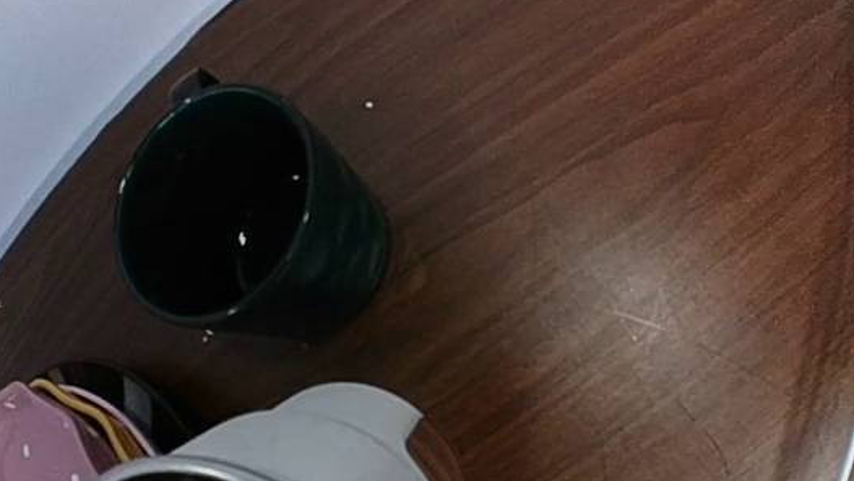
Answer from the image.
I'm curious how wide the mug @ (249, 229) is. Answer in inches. 3.0 inches.
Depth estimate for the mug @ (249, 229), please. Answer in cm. 24.9 centimeters.
